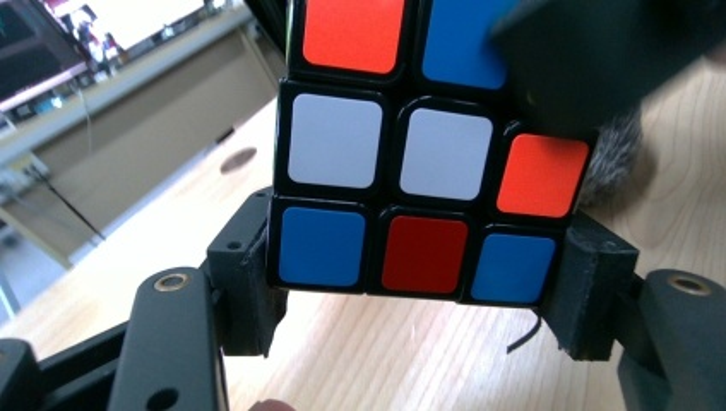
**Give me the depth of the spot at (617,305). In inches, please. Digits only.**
2.9

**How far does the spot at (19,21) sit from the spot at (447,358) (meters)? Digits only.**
1.921

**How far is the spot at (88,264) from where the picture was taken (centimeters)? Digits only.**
37.6

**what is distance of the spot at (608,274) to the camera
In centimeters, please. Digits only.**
7.2

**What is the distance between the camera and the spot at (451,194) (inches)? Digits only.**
3.0

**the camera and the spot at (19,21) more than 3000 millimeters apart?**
No

